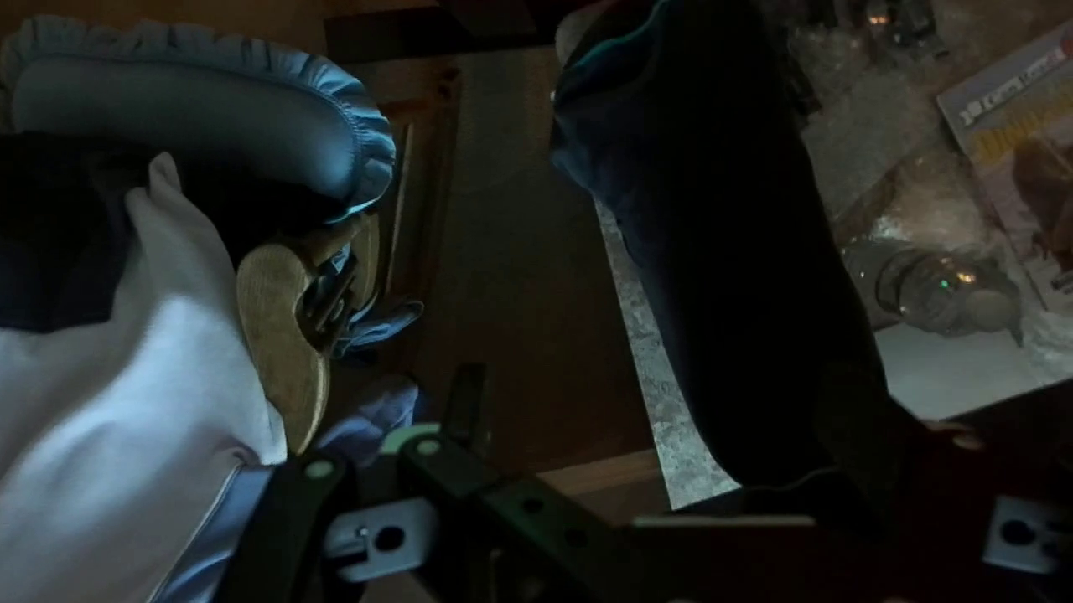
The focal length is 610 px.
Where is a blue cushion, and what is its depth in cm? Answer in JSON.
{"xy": [229, 99], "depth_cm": 70.4}
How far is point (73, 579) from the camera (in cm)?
48.8
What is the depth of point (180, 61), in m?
0.709
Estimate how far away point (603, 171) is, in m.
0.474
